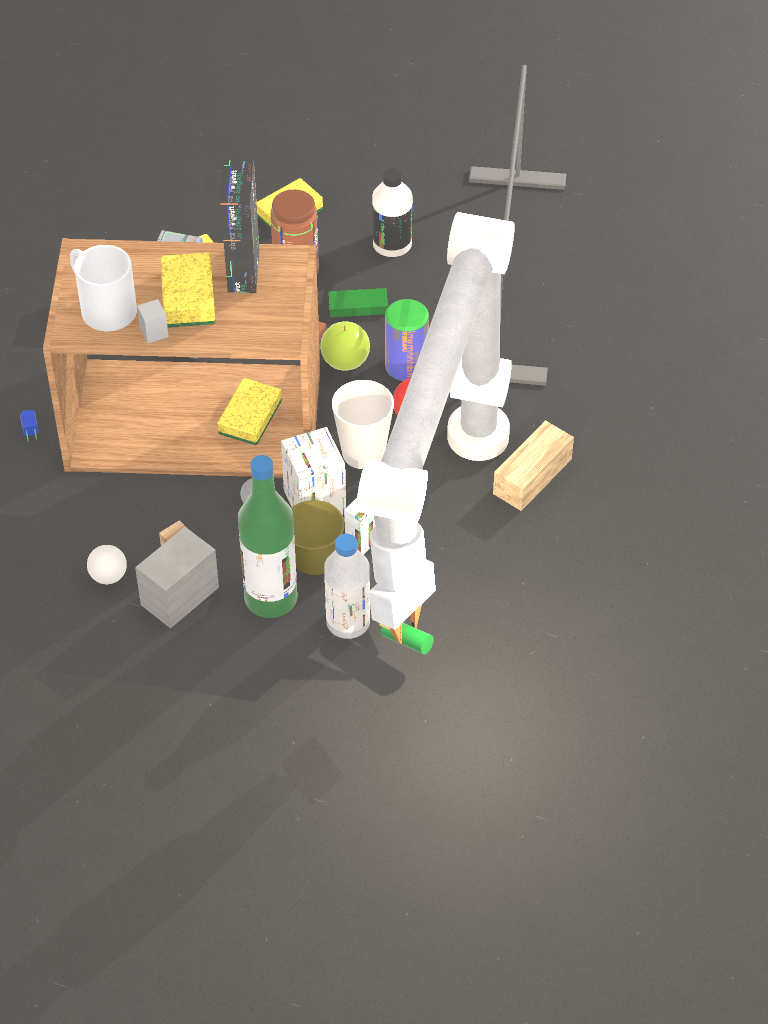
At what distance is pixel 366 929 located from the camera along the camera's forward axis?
294.3 centimetres

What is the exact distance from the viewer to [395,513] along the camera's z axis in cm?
291.9

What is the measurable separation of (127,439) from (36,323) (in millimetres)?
296

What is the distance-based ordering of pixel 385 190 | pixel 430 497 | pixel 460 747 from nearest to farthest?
pixel 460 747, pixel 430 497, pixel 385 190

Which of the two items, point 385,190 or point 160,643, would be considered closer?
point 160,643

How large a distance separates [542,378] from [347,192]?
0.521 m

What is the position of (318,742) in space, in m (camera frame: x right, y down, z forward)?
(-0.090, 0.316, 3.119)

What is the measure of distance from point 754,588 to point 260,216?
105.1 centimetres

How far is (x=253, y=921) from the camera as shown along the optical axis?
2.951 metres

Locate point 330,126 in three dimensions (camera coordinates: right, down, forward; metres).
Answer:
(-0.091, -0.657, 3.882)

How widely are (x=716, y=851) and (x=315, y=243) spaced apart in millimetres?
1188

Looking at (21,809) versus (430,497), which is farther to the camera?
(430,497)

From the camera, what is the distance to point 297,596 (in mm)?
3271

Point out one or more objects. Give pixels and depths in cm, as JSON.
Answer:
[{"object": "block", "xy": [152, 321], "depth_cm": 317.6}, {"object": "box", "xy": [177, 577], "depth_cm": 317.8}]

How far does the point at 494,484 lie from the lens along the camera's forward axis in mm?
3368

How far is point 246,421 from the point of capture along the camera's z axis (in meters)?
3.427

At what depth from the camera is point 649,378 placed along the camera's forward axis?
352.7cm

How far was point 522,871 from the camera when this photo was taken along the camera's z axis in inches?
117.92
